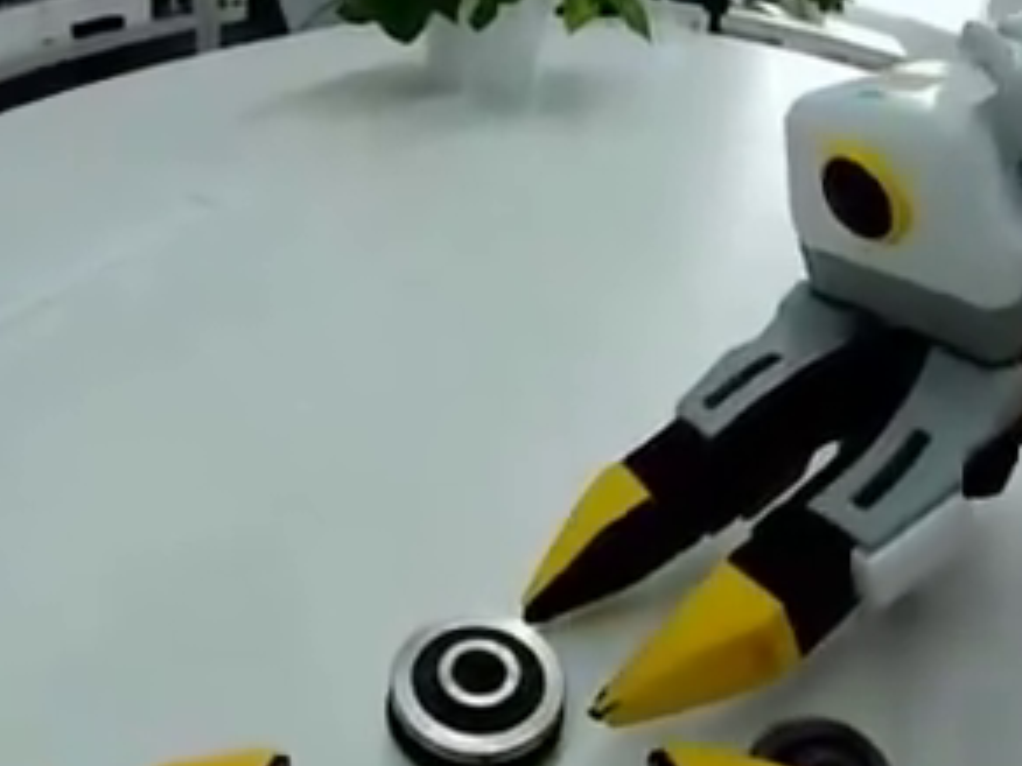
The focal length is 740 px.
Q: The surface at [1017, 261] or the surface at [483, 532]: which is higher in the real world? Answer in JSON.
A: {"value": "surface at [1017, 261]"}
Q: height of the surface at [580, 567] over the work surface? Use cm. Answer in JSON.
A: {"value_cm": 2.3}
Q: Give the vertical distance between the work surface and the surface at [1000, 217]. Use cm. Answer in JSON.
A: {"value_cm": 13.1}
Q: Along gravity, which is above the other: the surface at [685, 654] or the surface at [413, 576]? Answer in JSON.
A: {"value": "surface at [685, 654]"}
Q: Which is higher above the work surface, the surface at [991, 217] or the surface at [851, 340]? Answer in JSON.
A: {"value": "surface at [991, 217]"}
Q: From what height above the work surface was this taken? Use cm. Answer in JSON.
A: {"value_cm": 16.9}
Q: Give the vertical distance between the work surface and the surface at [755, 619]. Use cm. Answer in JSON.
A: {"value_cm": 4.8}
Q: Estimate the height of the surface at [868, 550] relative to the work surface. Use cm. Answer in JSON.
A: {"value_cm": 6.4}
